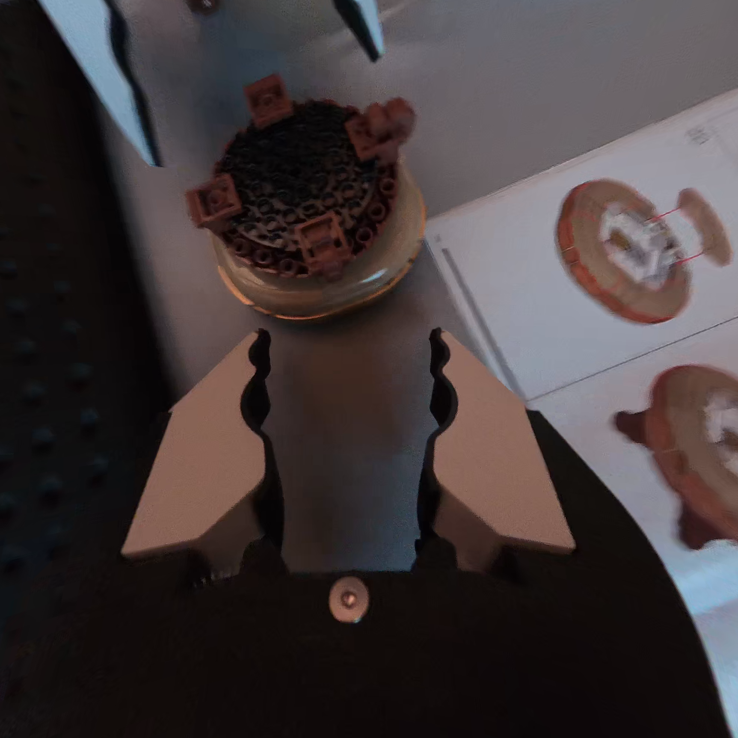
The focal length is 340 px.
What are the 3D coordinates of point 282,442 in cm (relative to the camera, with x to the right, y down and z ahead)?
(-4.2, 3.4, 16.1)

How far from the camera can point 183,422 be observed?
3.37 inches

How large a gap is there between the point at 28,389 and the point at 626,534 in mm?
219

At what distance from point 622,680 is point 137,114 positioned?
0.21 m

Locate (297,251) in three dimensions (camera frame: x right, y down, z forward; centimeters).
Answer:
(-2.8, -4.5, 12.9)

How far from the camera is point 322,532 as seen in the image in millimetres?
154

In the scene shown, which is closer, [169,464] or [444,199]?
[169,464]

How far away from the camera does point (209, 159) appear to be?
0.18m

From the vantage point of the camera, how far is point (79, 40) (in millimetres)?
120

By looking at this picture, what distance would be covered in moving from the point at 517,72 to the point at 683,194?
4.07 inches

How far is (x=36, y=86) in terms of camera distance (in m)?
0.17

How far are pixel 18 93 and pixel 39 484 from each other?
208 millimetres

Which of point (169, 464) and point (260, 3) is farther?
point (260, 3)

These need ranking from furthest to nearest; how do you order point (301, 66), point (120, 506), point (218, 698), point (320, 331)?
point (301, 66) > point (320, 331) > point (120, 506) > point (218, 698)

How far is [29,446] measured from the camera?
0.479ft

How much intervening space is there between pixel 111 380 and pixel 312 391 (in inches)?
3.54

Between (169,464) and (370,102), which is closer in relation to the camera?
(169,464)

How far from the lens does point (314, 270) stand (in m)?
0.12

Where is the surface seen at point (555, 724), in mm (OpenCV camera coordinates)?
(21, 41, 42)

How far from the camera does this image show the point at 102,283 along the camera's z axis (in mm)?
159

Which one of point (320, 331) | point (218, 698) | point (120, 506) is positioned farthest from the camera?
point (320, 331)

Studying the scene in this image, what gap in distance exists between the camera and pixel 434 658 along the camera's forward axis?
0.05 meters

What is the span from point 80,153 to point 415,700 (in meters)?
0.26
